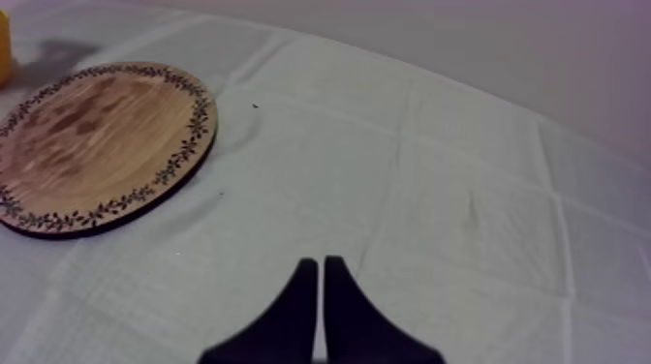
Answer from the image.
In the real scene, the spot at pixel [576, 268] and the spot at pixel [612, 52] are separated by 398 mm, point to point.
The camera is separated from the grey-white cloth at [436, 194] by 388 mm.
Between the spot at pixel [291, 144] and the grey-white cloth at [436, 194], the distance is 161 mm.
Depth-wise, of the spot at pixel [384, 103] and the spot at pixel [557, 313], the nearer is the spot at pixel [557, 313].
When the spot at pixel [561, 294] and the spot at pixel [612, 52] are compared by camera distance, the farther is the spot at pixel [612, 52].
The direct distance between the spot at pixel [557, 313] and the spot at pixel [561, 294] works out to 26 mm.
